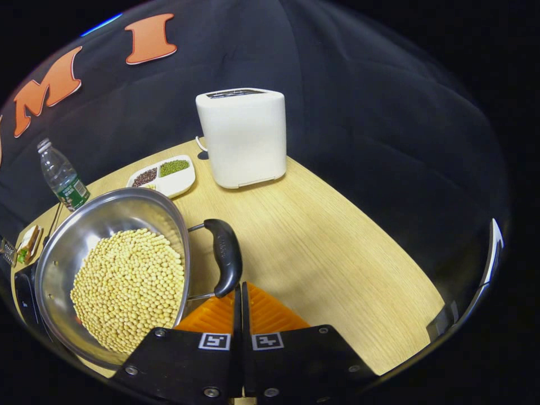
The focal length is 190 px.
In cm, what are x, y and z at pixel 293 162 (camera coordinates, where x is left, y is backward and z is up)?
(-4.6, -33.2, 8.5)

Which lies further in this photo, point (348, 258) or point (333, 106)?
point (333, 106)

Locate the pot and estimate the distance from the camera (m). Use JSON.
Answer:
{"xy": [114, 270], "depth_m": 0.147}

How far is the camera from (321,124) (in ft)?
2.096

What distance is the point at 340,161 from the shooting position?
26.50 inches

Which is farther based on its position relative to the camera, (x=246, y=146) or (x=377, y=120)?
(x=377, y=120)

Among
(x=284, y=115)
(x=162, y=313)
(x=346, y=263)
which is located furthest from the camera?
(x=284, y=115)

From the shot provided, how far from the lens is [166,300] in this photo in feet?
0.432

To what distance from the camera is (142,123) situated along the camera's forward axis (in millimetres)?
411

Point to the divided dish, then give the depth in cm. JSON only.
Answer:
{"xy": [163, 176], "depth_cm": 30.5}

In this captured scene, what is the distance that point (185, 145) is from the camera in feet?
1.491

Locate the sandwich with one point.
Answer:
[28,243]

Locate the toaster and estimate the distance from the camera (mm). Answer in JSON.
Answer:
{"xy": [242, 135], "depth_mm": 212}

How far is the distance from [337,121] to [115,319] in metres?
0.807

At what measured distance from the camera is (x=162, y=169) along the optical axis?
0.328 meters

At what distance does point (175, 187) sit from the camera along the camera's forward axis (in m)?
0.273

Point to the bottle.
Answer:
(62, 177)

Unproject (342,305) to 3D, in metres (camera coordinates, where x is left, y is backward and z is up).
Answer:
(-0.074, -0.134, -0.108)

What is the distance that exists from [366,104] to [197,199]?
0.616 metres

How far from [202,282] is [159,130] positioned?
1.831 ft

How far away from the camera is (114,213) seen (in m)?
0.188

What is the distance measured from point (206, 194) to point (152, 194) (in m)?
0.101
